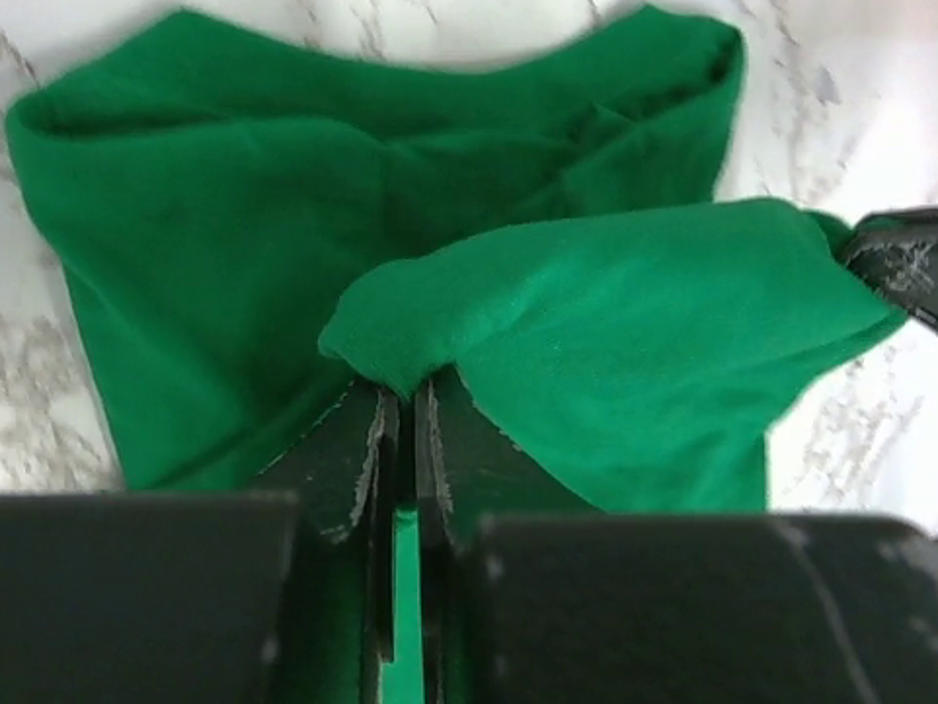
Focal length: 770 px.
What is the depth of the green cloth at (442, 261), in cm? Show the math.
Actual span ≈ 17.6 cm
Endpoints: (62, 264), (830, 258)
Span in pixels = sqrt((830 - 62)^2 + (264 - 258)^2) = 768 px
Distance from the camera = focal length * actual span / span in pixels = 770 * 17.6 / 768 = 17.6 cm
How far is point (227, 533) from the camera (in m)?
0.033
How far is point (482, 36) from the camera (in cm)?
19.4
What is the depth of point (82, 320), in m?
0.157
